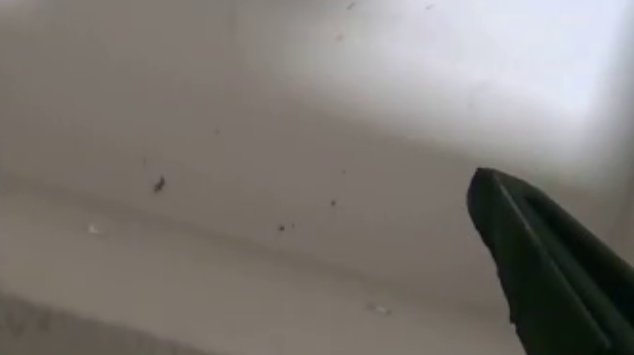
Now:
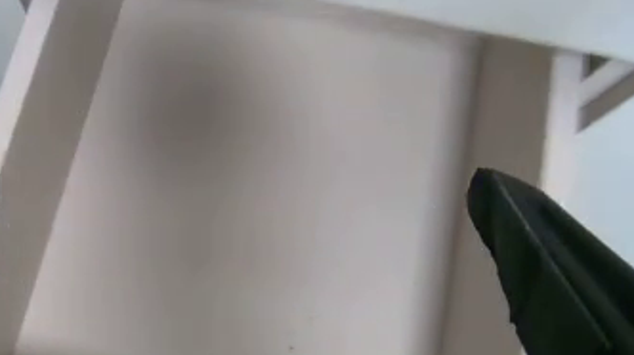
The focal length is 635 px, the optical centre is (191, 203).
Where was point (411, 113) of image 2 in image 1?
out of view
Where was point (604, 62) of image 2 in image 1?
out of view
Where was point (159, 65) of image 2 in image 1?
out of view
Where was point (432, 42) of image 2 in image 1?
out of view
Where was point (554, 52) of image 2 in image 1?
out of view
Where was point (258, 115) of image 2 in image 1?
out of view
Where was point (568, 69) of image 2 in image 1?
out of view
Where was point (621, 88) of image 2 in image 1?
out of view
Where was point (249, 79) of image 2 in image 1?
out of view
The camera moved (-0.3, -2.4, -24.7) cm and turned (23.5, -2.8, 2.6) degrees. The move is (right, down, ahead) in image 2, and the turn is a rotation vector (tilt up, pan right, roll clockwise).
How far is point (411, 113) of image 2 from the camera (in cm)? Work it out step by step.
In image 1: out of view, so can't triangulate
Depth: about 54.6 cm
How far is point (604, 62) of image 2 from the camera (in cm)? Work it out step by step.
In image 1: out of view, so can't triangulate
Depth: about 38.9 cm
